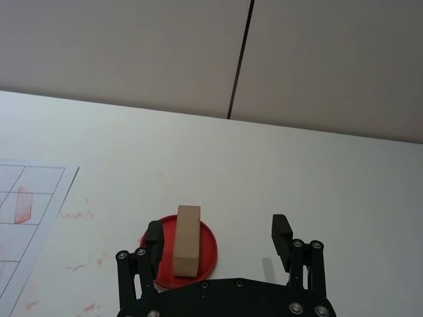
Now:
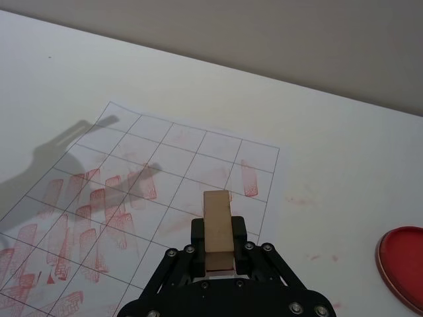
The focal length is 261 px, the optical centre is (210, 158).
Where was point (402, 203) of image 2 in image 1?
[174, 197]
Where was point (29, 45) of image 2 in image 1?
out of view
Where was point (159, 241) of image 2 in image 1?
out of view
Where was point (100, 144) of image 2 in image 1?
out of view
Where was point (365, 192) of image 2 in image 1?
[142, 194]
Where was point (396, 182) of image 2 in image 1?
[172, 180]
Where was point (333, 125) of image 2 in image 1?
[125, 139]
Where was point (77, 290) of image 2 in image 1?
out of view
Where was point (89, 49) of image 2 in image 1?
out of view
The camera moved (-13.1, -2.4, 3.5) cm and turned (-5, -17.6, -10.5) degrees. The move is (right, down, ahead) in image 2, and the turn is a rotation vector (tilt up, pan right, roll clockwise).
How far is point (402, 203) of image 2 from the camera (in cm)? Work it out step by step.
Match in image 1: (174, 197)
Lens distortion: small
Corrected for the turn = (174, 197) rotated by (5, 17.6, 10.5) degrees = (250, 174)
Shift in x = 250 − 402 = -152 px
Pixels from centre = 250 − 210 = 40 px
Depth = (focal length × move right − pixels from centre × move ahead) ÷ shift = (261 × (-13.1) − 40 × 3.5) ÷ (-152) = (-3419.1 − 140) ÷ (-152) = -3559.1 ÷ (-152) = 23.4 cm
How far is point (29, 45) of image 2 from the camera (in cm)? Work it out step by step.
Match in image 1: out of view, so can't triangulate
Depth ≈ 38.9 cm
